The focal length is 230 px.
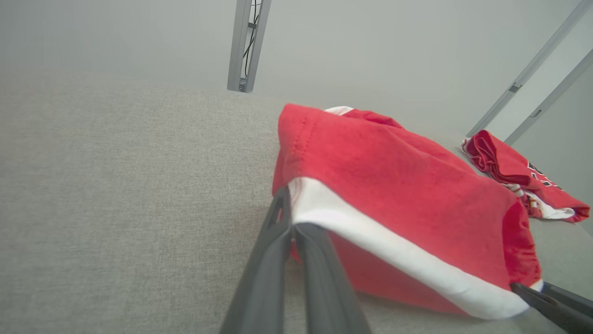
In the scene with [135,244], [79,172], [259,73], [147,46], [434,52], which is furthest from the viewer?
[434,52]

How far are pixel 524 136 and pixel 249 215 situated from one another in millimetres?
1193

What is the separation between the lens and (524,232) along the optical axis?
19.8 centimetres

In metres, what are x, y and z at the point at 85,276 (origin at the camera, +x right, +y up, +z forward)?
(-0.111, -0.052, 0.115)

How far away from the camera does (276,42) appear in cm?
56.3

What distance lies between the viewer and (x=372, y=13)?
0.570 meters

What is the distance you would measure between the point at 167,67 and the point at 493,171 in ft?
2.283

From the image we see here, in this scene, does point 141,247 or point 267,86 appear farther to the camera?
point 267,86

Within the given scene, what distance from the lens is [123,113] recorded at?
0.217 metres

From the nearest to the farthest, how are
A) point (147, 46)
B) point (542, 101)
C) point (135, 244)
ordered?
1. point (135, 244)
2. point (147, 46)
3. point (542, 101)

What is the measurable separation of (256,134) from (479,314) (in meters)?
0.247

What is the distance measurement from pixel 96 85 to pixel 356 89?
652mm

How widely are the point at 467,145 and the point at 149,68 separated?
0.694 metres

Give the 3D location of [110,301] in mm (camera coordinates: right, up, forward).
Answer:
(-94, -63, 111)

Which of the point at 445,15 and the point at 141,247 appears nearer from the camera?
the point at 141,247

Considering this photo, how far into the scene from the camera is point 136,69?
1.688 ft

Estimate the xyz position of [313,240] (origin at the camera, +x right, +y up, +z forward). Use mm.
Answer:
(6, -20, 74)

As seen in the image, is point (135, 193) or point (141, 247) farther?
point (135, 193)

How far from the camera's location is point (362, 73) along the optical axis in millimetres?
680

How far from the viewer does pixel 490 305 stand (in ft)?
0.500

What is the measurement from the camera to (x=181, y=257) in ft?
0.448

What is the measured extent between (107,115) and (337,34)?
57.0 centimetres

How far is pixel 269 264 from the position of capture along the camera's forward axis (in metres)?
0.066
